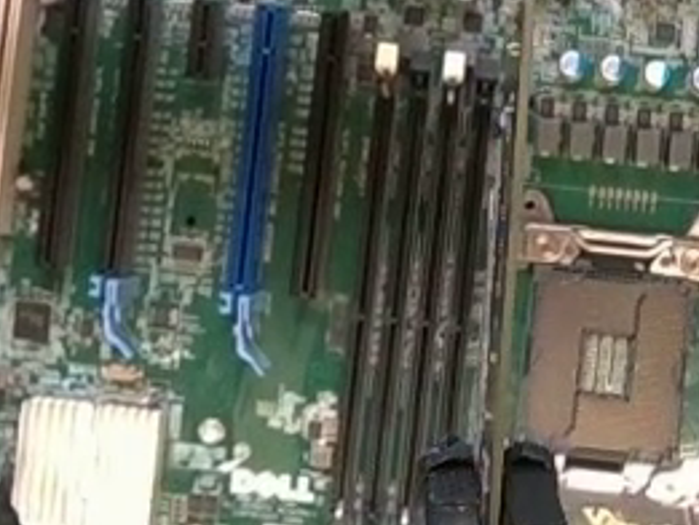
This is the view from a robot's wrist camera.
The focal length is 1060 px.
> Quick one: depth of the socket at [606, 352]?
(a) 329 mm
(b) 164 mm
a
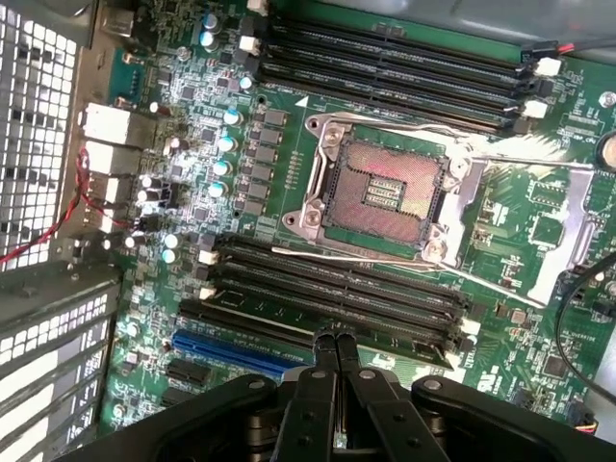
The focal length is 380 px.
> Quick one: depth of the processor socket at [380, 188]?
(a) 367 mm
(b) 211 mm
b
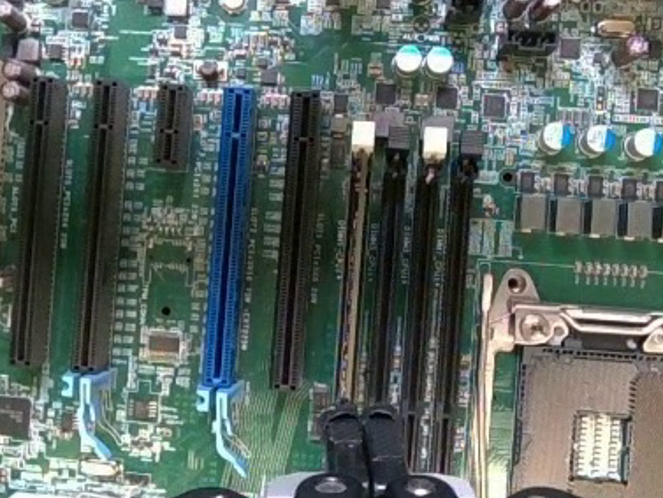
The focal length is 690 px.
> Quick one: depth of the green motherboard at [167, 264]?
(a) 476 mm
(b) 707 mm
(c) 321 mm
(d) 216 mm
d
